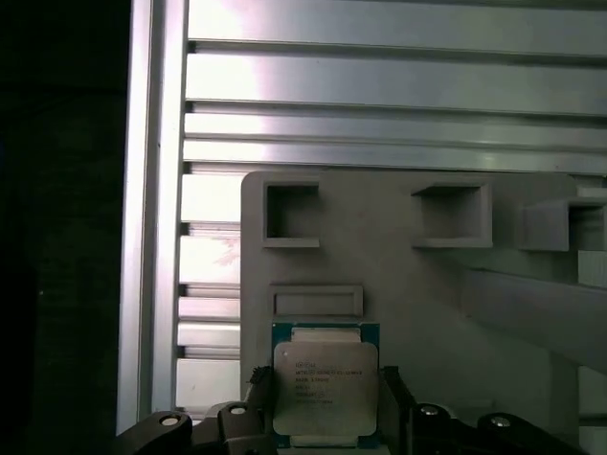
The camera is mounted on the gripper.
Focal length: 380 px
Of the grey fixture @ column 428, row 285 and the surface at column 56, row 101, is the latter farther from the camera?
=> Yes.
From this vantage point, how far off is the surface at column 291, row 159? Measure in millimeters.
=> 249 mm.
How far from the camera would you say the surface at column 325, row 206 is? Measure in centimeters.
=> 24.2 cm.
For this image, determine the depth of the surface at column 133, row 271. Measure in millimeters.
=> 243 mm.
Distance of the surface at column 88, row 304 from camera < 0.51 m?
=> No.
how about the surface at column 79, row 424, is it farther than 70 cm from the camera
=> Yes.
